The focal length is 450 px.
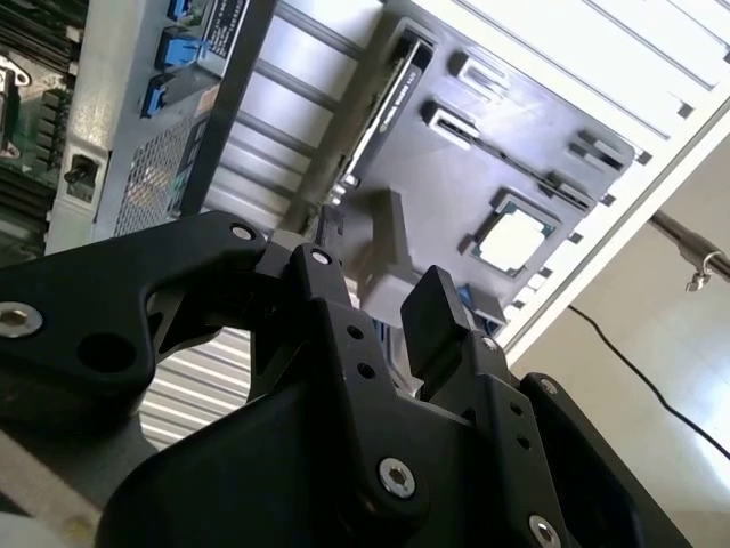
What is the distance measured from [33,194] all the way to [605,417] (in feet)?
6.442

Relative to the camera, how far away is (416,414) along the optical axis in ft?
0.272

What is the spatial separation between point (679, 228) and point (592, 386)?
1316mm

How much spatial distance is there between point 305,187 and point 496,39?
17.4cm

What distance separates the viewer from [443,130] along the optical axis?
310 millimetres

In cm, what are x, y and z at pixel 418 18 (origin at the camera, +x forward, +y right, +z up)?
(29.8, 3.6, 16.9)

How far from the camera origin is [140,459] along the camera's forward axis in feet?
0.207

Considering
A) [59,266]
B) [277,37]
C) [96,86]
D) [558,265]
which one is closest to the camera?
[59,266]

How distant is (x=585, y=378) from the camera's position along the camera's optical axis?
1.650 meters

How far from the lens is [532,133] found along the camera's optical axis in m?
0.334

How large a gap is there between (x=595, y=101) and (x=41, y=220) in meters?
0.435

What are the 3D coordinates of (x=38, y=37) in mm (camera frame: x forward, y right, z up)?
(285, -207, 150)

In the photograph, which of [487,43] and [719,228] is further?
[719,228]

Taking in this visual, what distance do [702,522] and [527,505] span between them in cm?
290.1

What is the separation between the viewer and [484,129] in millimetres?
333

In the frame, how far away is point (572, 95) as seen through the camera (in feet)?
1.066

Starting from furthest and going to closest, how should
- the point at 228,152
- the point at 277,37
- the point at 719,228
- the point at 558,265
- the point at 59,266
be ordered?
the point at 719,228 → the point at 558,265 → the point at 228,152 → the point at 277,37 → the point at 59,266

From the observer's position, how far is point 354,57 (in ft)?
1.029

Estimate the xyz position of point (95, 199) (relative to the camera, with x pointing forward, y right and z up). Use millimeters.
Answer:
(187, -112, 31)

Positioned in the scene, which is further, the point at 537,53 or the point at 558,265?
the point at 558,265

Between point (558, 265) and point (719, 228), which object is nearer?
point (558, 265)

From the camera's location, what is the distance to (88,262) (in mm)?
76

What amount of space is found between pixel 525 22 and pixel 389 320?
0.729 ft
